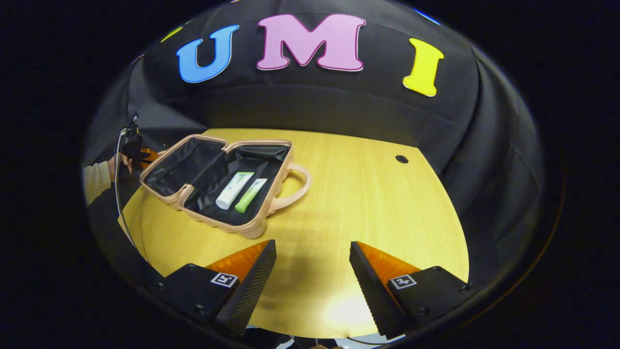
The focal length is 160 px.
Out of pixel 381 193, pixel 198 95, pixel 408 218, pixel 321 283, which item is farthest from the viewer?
pixel 198 95

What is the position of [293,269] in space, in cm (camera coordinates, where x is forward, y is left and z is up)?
(24.9, 3.4, -19.5)

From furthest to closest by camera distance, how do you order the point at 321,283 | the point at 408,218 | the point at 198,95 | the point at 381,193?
the point at 198,95 → the point at 381,193 → the point at 408,218 → the point at 321,283

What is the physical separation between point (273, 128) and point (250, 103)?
0.177 meters

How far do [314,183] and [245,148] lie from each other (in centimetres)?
26.4

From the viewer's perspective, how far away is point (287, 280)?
22.9cm

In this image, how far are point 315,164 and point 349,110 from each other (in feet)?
0.928

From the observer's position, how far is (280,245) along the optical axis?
28.9 centimetres

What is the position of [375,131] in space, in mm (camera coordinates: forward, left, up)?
(596, -273, 230)

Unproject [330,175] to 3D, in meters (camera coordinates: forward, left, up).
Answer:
(0.465, -0.057, 0.010)

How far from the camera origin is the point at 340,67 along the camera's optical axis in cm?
38.8

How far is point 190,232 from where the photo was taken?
0.286 meters

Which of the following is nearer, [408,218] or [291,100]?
[408,218]

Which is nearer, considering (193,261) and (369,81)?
(193,261)

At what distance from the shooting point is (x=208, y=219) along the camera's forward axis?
27.8 cm

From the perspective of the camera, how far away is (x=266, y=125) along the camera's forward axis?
64.9cm

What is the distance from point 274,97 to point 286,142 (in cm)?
26.1

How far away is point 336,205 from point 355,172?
16.2 centimetres

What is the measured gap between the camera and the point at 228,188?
0.372 m

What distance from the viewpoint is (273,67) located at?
406mm

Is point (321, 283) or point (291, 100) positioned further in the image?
point (291, 100)

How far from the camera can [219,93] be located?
19.48 inches

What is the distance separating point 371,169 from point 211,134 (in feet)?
2.528
